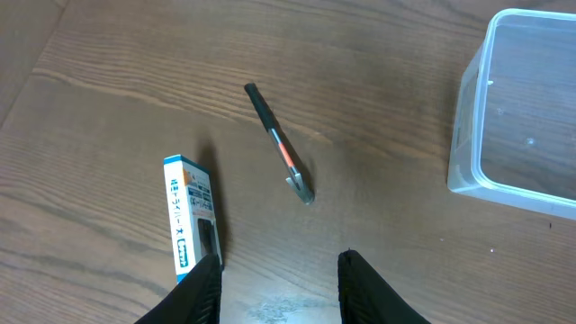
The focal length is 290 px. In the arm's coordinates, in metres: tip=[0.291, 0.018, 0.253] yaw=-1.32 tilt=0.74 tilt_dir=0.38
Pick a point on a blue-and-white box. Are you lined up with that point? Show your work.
Blue-and-white box: pixel (186, 176)
Going straight down, the gripper lands at: (314, 252)
Offset right in the picture: about -0.136 m
Offset up in the picture: about 0.078 m
Picture right, in the arm's axes = (cos(yaw), sin(yaw)) = (cos(-1.32), sin(-1.32)) = (0.248, -0.969)
Picture up, in the arm's axes = (-sin(yaw), cos(yaw)) = (0.969, 0.248)
Move = offset right * picture right + offset up * picture up = -0.136 * (0.248, -0.969) + 0.078 * (0.969, 0.248) = (0.042, 0.151) m
Target = tip + move = (0.291, 0.018) + (0.042, 0.151) = (0.333, 0.169) m
Distance to move = sqrt(0.042^2 + 0.151^2) = 0.157 m
Lined up (within 0.02 m)? 0.157 >= 0.02, so no
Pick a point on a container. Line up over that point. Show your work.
Container: pixel (513, 153)
Going straight down, the gripper lands at: (314, 252)
Offset right in the picture: about 0.240 m
Offset up in the picture: about 0.114 m
Picture right, in the arm's axes = (cos(yaw), sin(yaw)) = (cos(-1.32), sin(-1.32)) = (0.248, -0.969)
Picture up, in the arm's axes = (-sin(yaw), cos(yaw)) = (0.969, 0.248)
Move = offset right * picture right + offset up * picture up = 0.240 * (0.248, -0.969) + 0.114 * (0.969, 0.248) = (0.170, -0.204) m
Target = tip + move = (0.291, 0.018) + (0.170, -0.204) = (0.461, -0.186) m
Distance to move = sqrt(0.170^2 + (-0.204)^2) = 0.266 m
Lined up already (within 0.02 m)? 0.266 >= 0.02, so no
